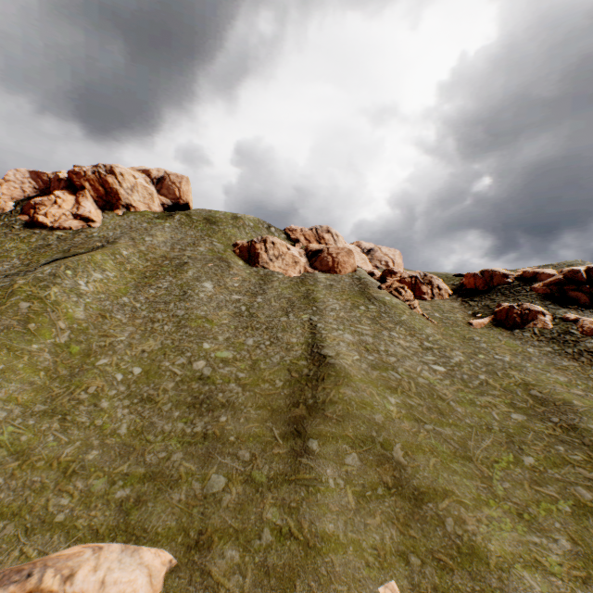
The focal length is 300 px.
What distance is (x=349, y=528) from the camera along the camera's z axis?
1580 centimetres

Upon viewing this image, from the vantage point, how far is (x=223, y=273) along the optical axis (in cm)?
5025

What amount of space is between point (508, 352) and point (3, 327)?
52899mm

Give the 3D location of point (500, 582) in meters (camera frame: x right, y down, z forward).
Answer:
(9.40, 13.15, 13.64)

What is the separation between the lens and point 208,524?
16.0 meters

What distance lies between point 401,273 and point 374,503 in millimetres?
44605

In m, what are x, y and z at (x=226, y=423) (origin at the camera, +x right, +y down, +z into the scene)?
(-5.37, 9.78, 22.75)

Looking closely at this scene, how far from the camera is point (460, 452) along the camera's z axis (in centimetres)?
2086

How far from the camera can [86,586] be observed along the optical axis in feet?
39.9

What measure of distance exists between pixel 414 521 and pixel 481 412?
13.0 metres

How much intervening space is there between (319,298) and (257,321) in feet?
35.7

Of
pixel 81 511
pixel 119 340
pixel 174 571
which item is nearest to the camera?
pixel 174 571

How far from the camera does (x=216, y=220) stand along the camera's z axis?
7481 cm

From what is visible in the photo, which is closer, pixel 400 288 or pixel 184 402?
pixel 184 402

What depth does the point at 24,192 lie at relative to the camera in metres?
65.2

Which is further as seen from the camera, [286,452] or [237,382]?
[237,382]

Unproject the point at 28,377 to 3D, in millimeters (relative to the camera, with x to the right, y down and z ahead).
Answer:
(-22122, 6686, 24453)

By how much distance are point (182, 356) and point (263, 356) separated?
27.5ft

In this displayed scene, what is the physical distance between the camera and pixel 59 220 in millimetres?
58938

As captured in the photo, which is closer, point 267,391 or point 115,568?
point 115,568

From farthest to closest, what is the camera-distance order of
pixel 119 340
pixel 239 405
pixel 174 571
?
pixel 119 340 > pixel 239 405 > pixel 174 571

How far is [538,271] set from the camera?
48.3 m

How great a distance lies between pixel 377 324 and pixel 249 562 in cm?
2892
